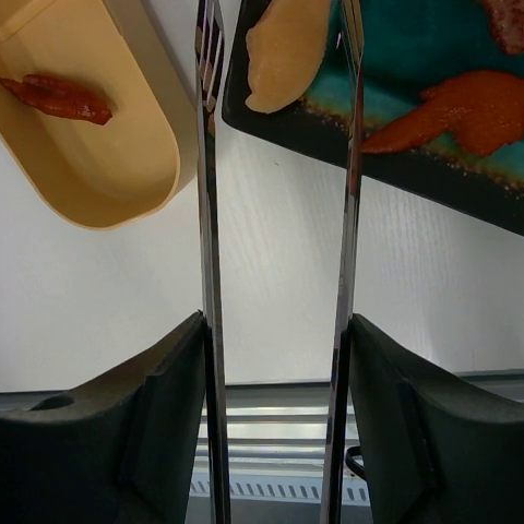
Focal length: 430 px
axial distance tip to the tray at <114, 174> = 14.5 cm
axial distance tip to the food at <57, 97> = 15.0 cm
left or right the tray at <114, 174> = left
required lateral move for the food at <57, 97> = left
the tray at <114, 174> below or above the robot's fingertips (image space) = above
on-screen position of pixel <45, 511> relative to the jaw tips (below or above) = below
